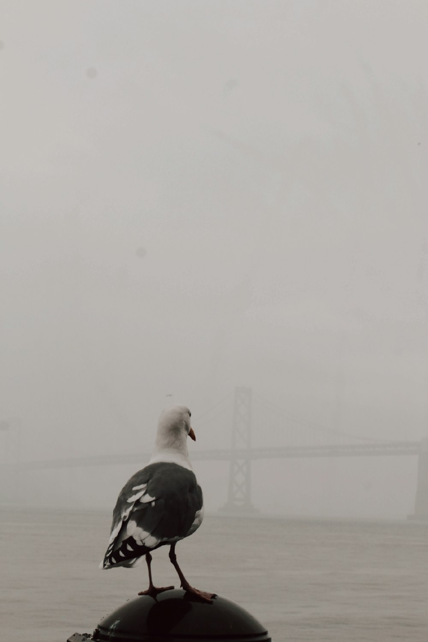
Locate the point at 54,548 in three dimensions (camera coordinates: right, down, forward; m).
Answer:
(-7.53, 10.76, 45.12)

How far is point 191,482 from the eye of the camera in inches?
104

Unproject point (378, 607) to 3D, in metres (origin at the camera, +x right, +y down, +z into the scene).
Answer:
(4.03, 7.01, 23.36)

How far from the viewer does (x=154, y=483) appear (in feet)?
8.35

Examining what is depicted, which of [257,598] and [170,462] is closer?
[170,462]

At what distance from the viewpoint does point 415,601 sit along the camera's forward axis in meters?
25.9

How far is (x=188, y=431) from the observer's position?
2803 millimetres

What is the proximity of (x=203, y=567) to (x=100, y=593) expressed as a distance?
1077 cm

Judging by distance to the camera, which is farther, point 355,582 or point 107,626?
point 355,582

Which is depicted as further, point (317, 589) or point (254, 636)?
point (317, 589)

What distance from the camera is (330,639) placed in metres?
16.9

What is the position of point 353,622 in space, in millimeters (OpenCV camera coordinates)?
(2928, 6338, 20094)

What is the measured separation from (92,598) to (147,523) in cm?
2258

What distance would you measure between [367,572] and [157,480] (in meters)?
35.4

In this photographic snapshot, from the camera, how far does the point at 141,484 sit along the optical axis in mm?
2543

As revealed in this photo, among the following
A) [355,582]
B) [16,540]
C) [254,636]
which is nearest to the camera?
[254,636]

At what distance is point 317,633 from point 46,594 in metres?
8.98

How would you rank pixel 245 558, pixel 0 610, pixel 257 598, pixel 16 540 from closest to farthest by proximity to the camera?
pixel 0 610
pixel 257 598
pixel 245 558
pixel 16 540

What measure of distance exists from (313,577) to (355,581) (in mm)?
1435

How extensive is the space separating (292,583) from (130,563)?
27816 millimetres

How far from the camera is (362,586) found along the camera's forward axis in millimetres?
30047

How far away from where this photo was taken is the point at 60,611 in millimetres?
20766

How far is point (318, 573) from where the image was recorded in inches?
1337
